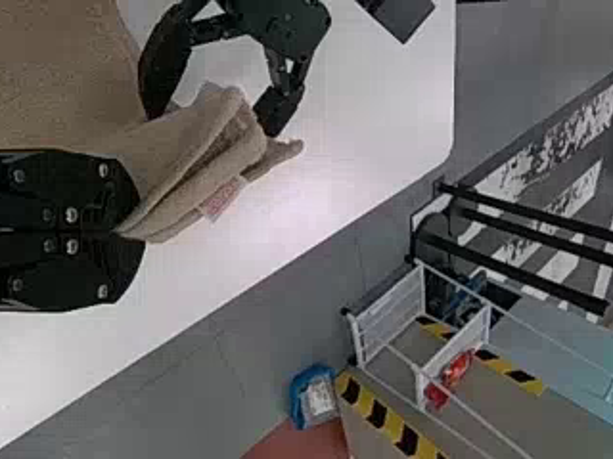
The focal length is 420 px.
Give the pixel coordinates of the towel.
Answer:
(196, 163)

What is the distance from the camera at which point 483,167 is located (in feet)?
8.324

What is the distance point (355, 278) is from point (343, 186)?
1519mm

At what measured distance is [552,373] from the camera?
2.146 metres

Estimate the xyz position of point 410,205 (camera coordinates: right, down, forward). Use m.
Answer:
(0.537, -0.124, 2.191)

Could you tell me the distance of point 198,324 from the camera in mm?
1558

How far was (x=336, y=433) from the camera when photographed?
2536 millimetres

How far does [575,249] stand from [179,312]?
6.675 feet

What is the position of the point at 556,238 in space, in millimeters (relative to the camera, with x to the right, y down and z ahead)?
(1206, 42, 2069)

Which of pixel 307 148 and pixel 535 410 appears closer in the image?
pixel 307 148

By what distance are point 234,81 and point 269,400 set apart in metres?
1.831

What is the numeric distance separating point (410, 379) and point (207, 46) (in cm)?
210.7

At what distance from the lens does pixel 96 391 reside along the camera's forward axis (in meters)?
1.369

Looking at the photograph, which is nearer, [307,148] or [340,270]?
[307,148]

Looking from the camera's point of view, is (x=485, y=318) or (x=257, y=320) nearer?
(x=257, y=320)

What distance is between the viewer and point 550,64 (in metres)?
2.637

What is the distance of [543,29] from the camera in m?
2.424

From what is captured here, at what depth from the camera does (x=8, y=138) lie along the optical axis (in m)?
0.330
